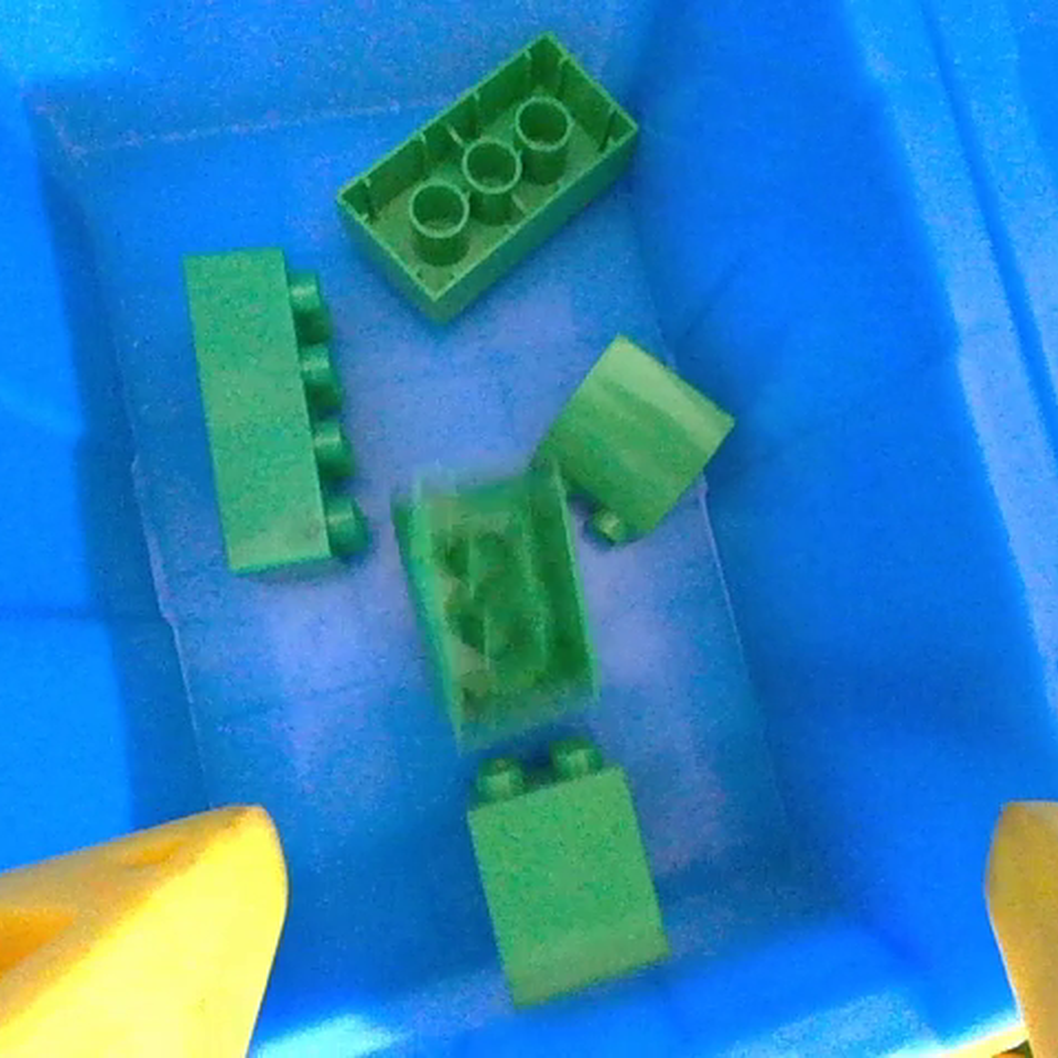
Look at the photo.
Tell me if the green brick located at (510, 164) would slide into a 77 mm opening without touching the sides. yes
What is the real-world size of the green brick located at (510, 164) at its longest? (Unit: mm) Leave out the unit. 64
Please tell me the depth of the small green lego located at (558, 847) as seen from the camera. (Unit: mm) Leave out the unit. 166
What's the distance from my viewpoint to the green brick located at (510, 164)? (Unit: mm) Leave out the unit. 191
